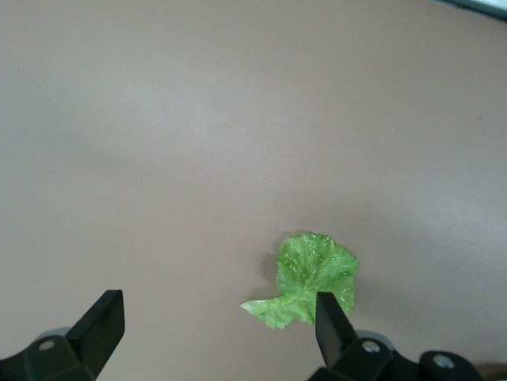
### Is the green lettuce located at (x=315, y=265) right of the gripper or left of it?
right

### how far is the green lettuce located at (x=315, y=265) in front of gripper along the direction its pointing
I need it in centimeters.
about 27.7 centimeters

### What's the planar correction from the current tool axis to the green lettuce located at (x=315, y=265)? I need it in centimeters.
11.3 centimeters to the right, 7.0 centimeters down

